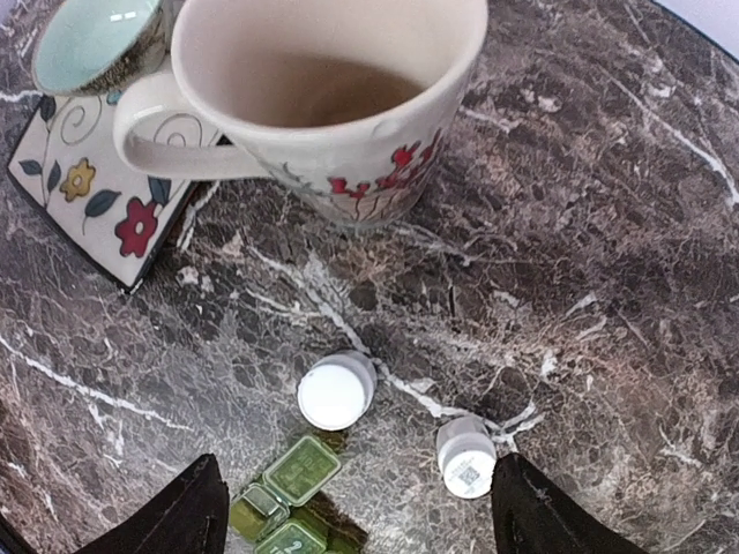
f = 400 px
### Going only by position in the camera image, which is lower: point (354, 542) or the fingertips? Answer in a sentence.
In the camera image, point (354, 542) appears lower than the fingertips.

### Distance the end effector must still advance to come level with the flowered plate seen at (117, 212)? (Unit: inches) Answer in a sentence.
The forward offset of the flowered plate seen at (117, 212) from the gripper's fingertips along the approach axis is 6.6 in.

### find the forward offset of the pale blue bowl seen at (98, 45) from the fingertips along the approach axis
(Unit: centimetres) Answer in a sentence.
Along where the gripper points, the separation between its tips and the pale blue bowl seen at (98, 45) is 21.2 cm.

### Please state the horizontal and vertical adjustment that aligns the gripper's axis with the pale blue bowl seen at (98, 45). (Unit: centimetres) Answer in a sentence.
The alignment correction needed for the pale blue bowl seen at (98, 45) in gripper coordinates is 19.9 cm to the left and 15.2 cm up.

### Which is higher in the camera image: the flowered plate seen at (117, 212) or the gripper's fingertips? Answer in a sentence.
The flowered plate seen at (117, 212) is higher in the camera image.

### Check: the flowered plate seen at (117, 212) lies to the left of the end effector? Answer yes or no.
Yes.

